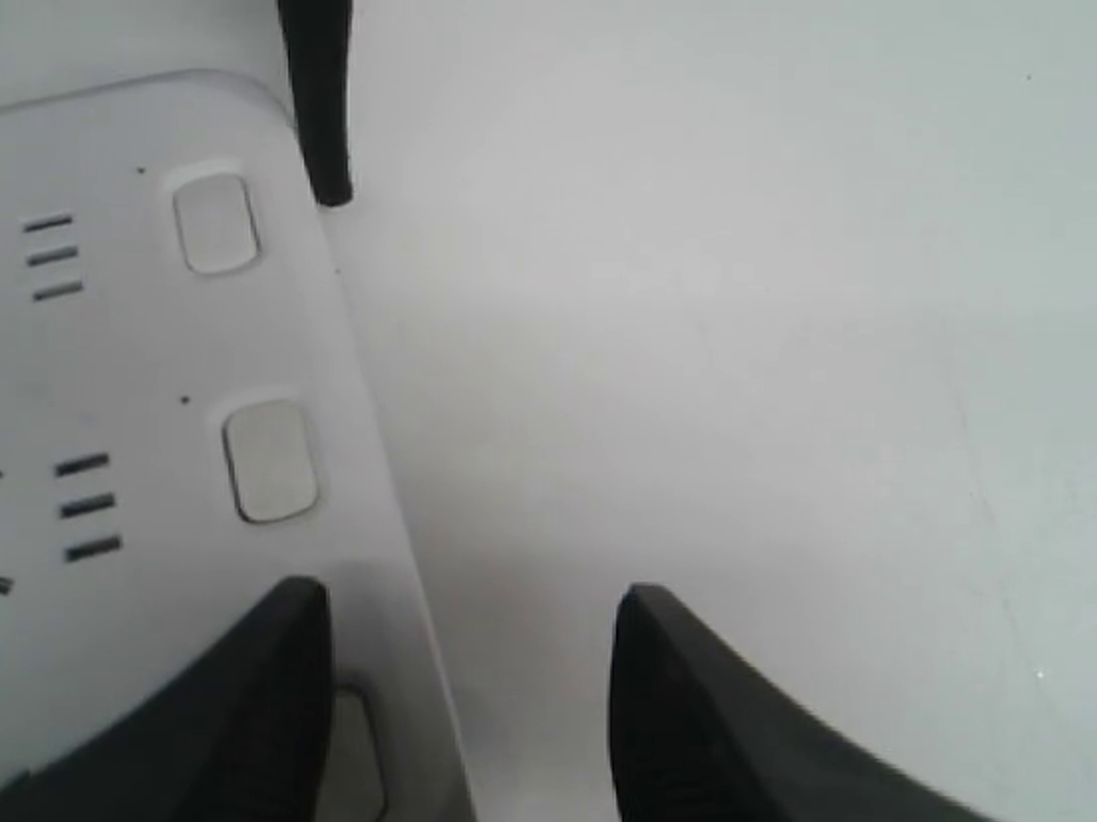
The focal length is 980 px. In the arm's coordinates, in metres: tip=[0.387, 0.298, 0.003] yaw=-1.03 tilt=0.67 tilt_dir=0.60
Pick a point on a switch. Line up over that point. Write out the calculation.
Switch: at (352, 763)
Going straight down, the gripper lands at: (473, 714)
Offset right in the picture ≈ -0.014 m
Offset up in the picture ≈ -0.007 m
Picture right, in the arm's axes = (cos(yaw), sin(yaw)) = (cos(-1.03), sin(-1.03)) = (0.515, -0.857)
Picture up, in the arm's axes = (-sin(yaw), cos(yaw)) = (0.857, 0.515)
Move = offset right × picture right + offset up × picture up = -0.014 × (0.515, -0.857) + (-0.007) × (0.857, 0.515) = (-0.013, 0.008) m
Goal = tip + move = (0.387, 0.298) + (-0.013, 0.008) = (0.374, 0.306) m
Length of the move = √((-0.013)² + 0.008²) = 0.015 m
Lined up before the move (within 0.02 m)? 0.015 < 0.02, so yes
